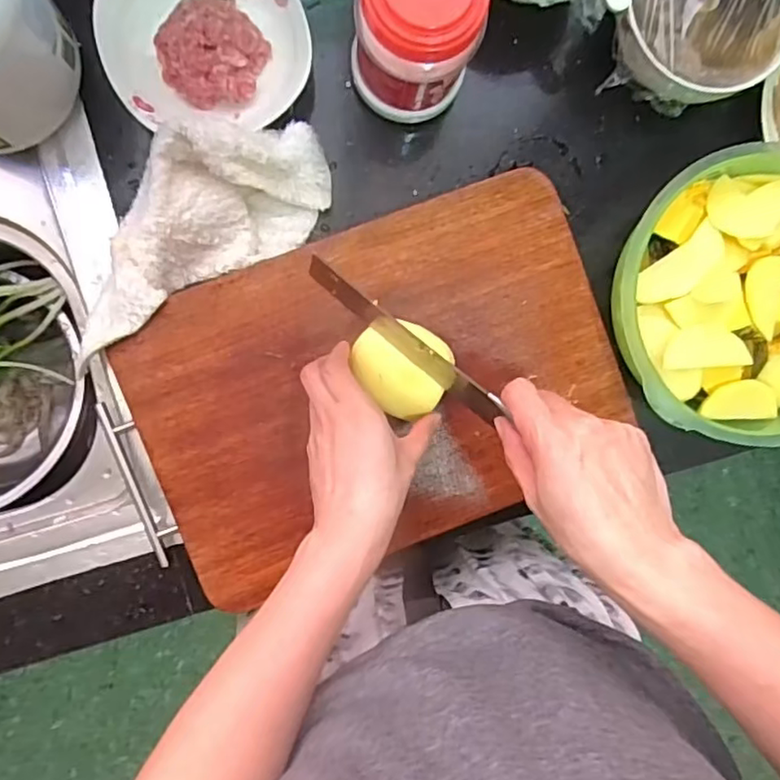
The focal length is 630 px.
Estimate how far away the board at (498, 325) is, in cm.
53.6
